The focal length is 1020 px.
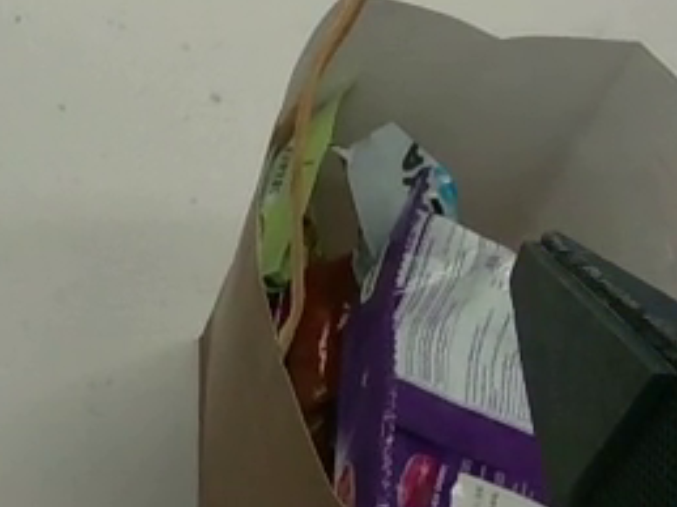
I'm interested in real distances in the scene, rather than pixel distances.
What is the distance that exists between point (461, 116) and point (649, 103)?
0.066 m

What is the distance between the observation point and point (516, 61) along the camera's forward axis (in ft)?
1.180

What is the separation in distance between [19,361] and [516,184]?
0.273 m

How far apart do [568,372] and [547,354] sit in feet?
0.034

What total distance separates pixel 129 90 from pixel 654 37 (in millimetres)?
420

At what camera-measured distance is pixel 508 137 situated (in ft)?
1.264

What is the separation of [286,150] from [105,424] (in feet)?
0.837

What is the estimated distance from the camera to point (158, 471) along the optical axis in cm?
51.1

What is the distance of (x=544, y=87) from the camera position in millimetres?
372

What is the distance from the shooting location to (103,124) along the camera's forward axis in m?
0.613

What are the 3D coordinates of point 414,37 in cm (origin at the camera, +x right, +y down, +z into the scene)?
(2.6, -7.4, 34.6)

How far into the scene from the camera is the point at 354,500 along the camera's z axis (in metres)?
0.310

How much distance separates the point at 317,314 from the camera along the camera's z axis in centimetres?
34.1

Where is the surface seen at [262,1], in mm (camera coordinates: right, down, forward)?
(-54, -179, 708)

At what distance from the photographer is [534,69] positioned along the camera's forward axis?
36.5 centimetres

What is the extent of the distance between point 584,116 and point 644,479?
0.923 feet

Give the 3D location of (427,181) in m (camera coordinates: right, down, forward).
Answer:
(0.030, -0.025, 0.348)

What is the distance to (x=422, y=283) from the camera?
0.326 metres
